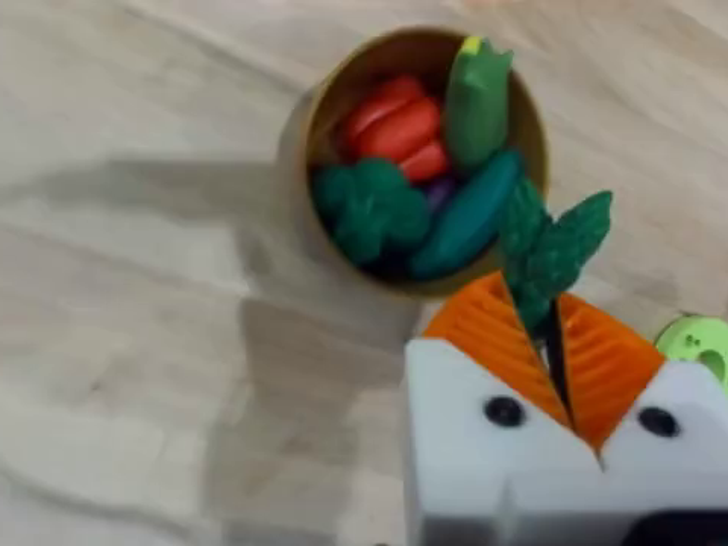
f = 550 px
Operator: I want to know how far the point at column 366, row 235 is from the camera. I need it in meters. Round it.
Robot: 0.29m.
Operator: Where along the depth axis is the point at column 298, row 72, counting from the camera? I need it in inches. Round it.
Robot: 14in.
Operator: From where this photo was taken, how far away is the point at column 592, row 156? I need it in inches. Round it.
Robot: 17in.
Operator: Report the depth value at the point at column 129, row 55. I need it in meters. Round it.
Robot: 0.33m.
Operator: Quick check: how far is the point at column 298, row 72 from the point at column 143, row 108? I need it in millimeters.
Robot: 97mm.
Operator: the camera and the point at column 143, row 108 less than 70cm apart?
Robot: Yep.
